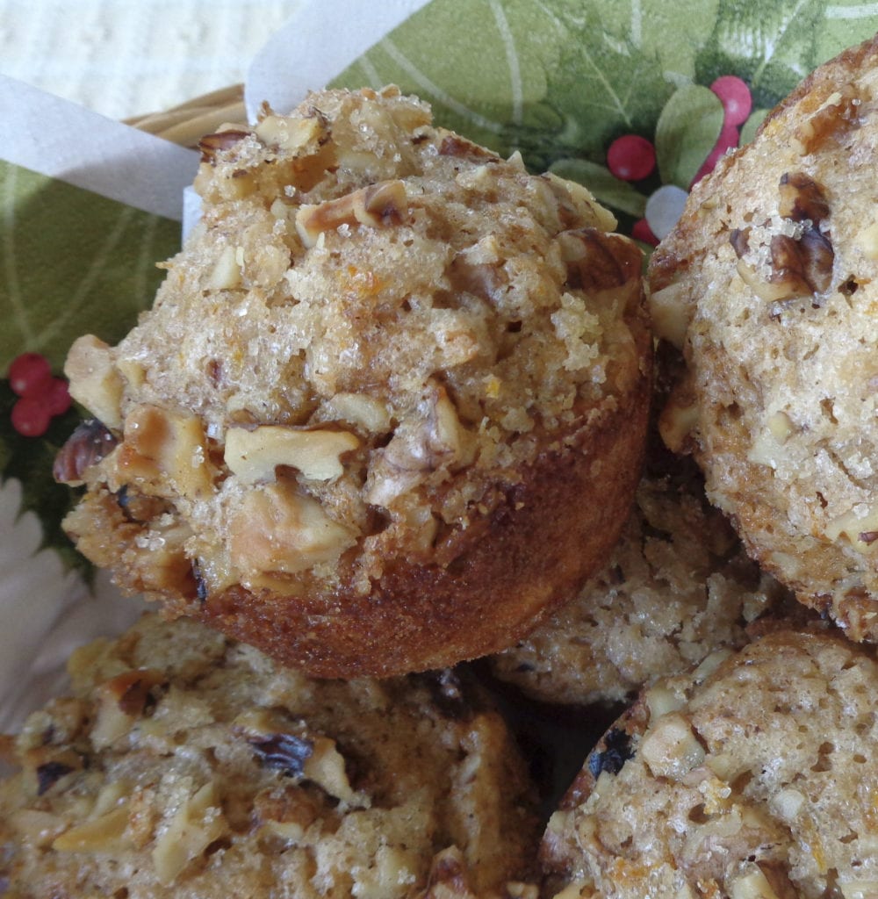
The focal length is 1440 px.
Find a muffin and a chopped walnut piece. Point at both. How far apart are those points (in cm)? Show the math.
Muffin: pixel (367, 399), depth: about 15.7 cm
Chopped walnut piece: pixel (287, 451), depth: about 15.7 cm
Offset across the image: about 1.0 cm
Depth offset = 15.7 - 15.7 = 0.0 cm
Total distance = sqrt(offset across the image^2 + depth offset^2) = sqrt(1.0^2 + 0.0^2) = 1.0 cm
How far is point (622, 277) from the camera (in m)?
0.169
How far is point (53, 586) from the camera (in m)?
0.212
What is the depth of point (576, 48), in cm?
22.3
